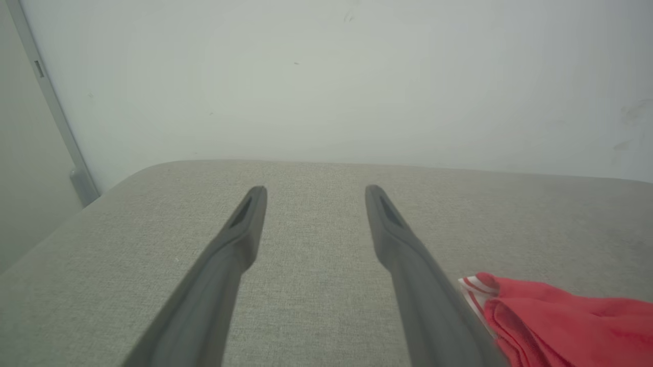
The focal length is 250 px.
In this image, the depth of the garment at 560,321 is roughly 6.6in.
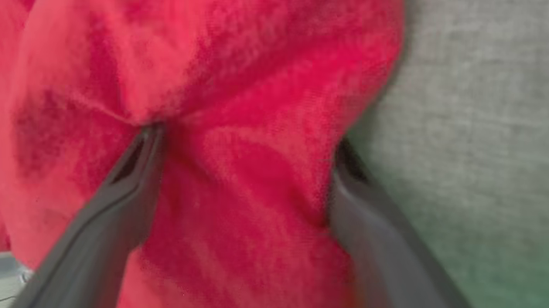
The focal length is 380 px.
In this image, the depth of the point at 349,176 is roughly 3.3in.
